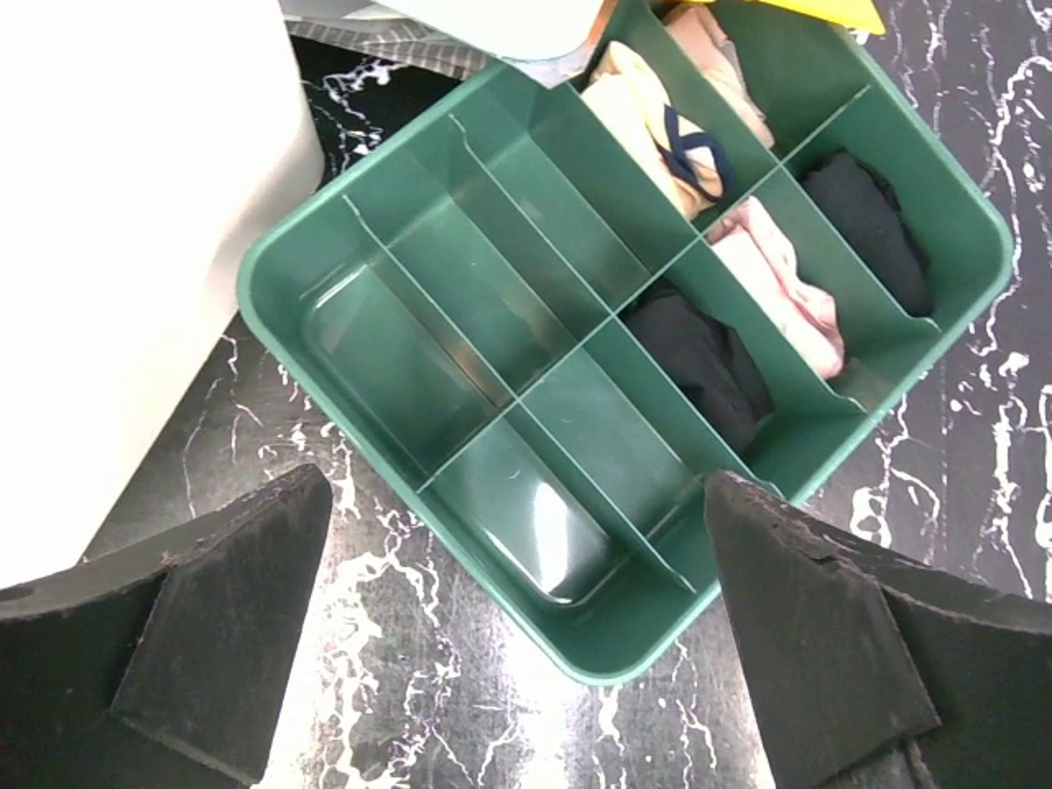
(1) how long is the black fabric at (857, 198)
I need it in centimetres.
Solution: 8.3 centimetres
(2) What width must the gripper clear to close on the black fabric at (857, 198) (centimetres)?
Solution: 2.8 centimetres
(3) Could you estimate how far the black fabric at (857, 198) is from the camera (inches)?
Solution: 12.5 inches
